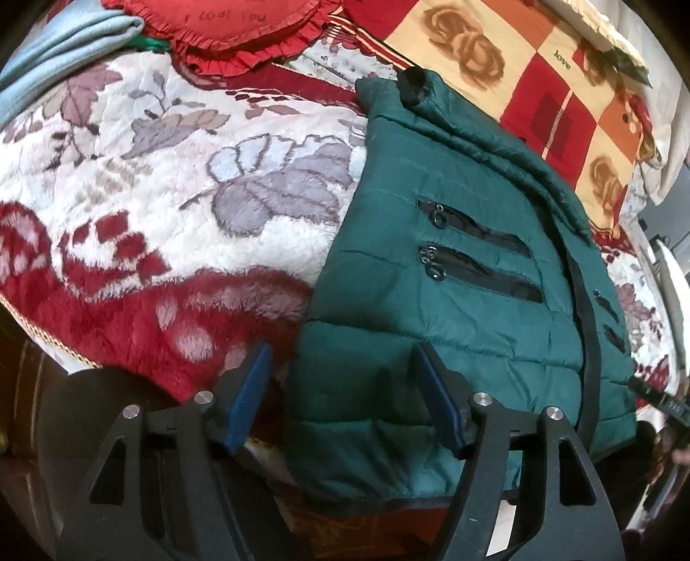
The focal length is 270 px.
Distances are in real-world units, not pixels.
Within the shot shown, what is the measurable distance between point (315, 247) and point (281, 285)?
30mm

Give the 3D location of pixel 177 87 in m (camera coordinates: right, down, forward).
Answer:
(-0.234, -0.280, 0.249)

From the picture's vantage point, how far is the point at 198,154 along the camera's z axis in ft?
0.614

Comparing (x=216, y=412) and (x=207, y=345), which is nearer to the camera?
(x=216, y=412)

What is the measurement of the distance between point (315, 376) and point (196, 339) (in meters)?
0.069

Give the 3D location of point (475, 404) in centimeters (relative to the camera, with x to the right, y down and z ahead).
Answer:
(4.2, 3.8, 7.0)

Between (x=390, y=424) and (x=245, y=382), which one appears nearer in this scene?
(x=245, y=382)

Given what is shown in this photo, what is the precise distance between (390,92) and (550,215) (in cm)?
24.1

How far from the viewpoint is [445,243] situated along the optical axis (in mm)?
161

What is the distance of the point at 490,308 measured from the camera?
0.143 m

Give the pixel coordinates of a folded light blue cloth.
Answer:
[64, 47]

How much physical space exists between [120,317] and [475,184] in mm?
294

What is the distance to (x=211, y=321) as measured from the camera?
0.130 m

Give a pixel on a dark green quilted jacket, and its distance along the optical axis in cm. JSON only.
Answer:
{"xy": [452, 267], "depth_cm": 15.3}

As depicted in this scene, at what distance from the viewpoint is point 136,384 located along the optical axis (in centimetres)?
10.6

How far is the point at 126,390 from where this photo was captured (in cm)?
10.0

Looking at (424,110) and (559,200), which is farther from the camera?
(559,200)

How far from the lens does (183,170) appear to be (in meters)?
0.175

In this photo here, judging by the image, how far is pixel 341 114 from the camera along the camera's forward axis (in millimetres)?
280
